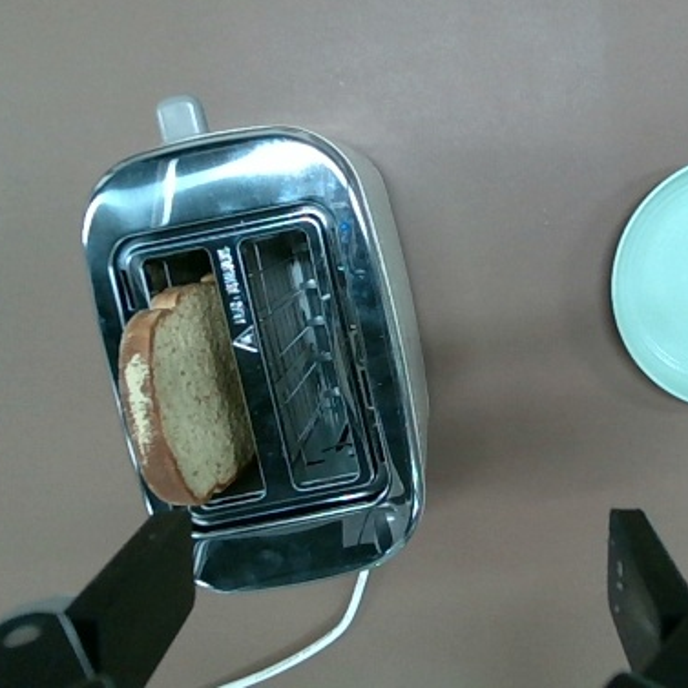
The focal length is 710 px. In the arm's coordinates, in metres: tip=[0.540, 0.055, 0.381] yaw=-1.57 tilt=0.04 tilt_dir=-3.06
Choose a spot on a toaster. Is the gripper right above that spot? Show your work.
Toaster: at (278, 212)
Going straight down, the gripper lands at: (432, 272)
Error right in the image ≈ -0.074 m
Error up in the image ≈ 0.060 m
Image right, in the arm's axes = (cos(yaw), sin(yaw)) = (cos(-1.57), sin(-1.57)) = (0.001, -1.000)
Image up, in the arm's axes = (-sin(yaw), cos(yaw)) = (1.000, 0.001)
Move = error right · image right + error up · image up = -0.074 · (0.001, -1.000) + 0.060 · (1.000, 0.001) = (0.060, 0.074) m
New position = tip + move = (0.540, 0.055) + (0.060, 0.074) = (0.600, 0.129) m
Distance to move = √(0.060² + 0.074²) = 0.095 m
Lined up (within 0.02 m)? 0.095 ≥ 0.02, so no
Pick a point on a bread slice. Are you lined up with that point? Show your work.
Bread slice: at (179, 387)
Going straight down, the gripper lands at: (432, 272)
Error right in the image ≈ -0.121 m
Error up in the image ≈ -0.023 m
Image right, in the arm's axes = (cos(yaw), sin(yaw)) = (cos(-1.57), sin(-1.57)) = (0.001, -1.000)
Image up, in the arm's axes = (-sin(yaw), cos(yaw)) = (1.000, 0.001)
Move = error right · image right + error up · image up = -0.121 · (0.001, -1.000) + (-0.023) · (1.000, 0.001) = (-0.023, 0.121) m
New position = tip + move = (0.540, 0.055) + (-0.023, 0.121) = (0.517, 0.176) m
Distance to move = √((-0.023)² + 0.121²) = 0.123 m
Lined up (within 0.02 m)? 0.123 ≥ 0.02, so no
